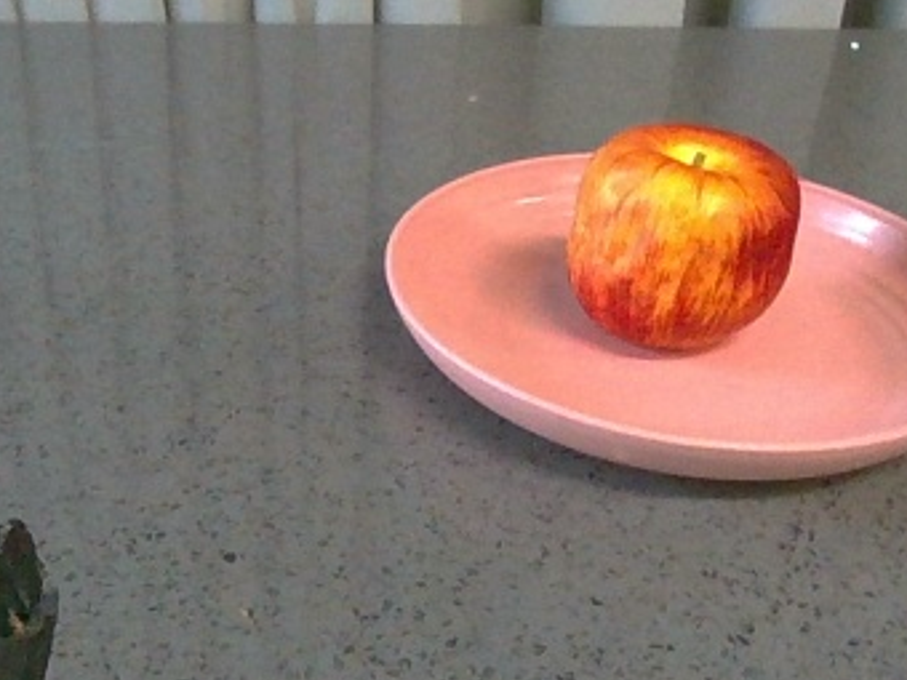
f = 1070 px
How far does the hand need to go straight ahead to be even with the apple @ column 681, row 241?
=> Roughly 19.9 cm ahead of the tips.
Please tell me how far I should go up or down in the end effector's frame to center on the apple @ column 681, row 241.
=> It's 6.7 cm down in the gripper's frame.
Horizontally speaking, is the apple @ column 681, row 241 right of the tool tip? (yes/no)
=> Yes
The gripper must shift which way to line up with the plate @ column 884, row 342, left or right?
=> I'm going with right.
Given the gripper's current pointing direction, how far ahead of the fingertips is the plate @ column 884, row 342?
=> About 21.7 cm, forward only.
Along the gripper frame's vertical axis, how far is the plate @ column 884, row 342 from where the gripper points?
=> Move 11.2 cm down.
